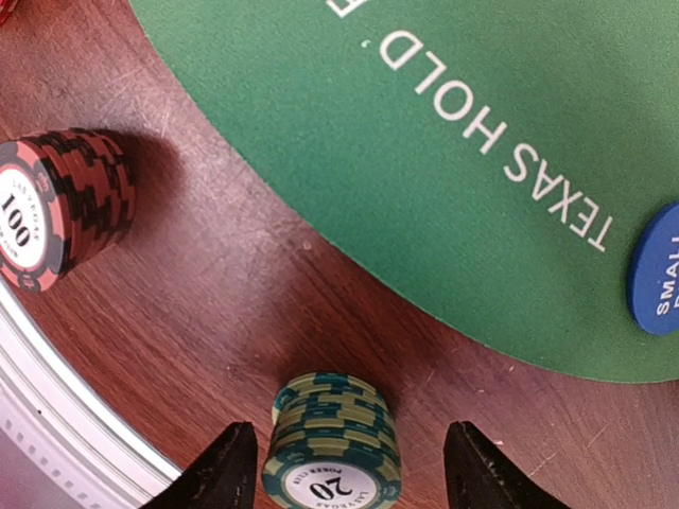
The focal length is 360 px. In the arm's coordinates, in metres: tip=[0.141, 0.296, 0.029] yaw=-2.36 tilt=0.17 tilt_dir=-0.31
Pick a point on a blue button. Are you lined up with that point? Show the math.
Blue button: at (654, 269)
Going straight down, the gripper lands at: (350, 444)
Offset right in the image ≈ 0.097 m
Offset up in the image ≈ 0.047 m
Image right, in the arm's axes = (cos(yaw), sin(yaw)) = (cos(-2.36), sin(-2.36)) = (-0.710, -0.704)
Image up, in the arm's axes = (-sin(yaw), cos(yaw)) = (0.704, -0.710)
Move = offset right × image right + offset up × image up = 0.097 × (-0.710, -0.704) + 0.047 × (0.704, -0.710) = (-0.036, -0.102) m
Target = tip + move = (0.141, 0.296) + (-0.036, -0.102) = (0.105, 0.194) m
Distance to move = √((-0.036)² + (-0.102)²) = 0.108 m
Lined up (within 0.02 m)? 0.108 ≥ 0.02, so no
